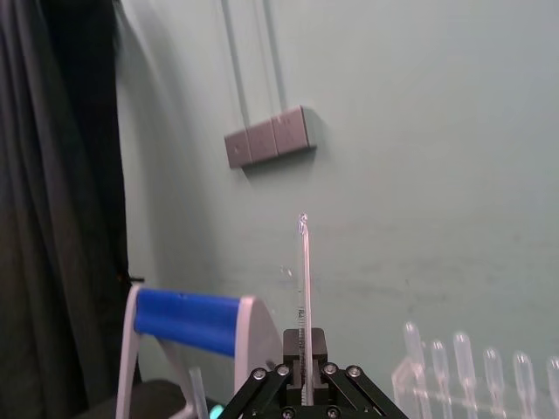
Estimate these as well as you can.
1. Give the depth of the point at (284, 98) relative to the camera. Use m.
0.804 metres
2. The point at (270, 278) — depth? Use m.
0.925 metres
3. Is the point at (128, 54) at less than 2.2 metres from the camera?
yes
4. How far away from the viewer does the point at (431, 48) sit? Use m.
0.587 metres
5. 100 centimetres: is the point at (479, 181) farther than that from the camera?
no
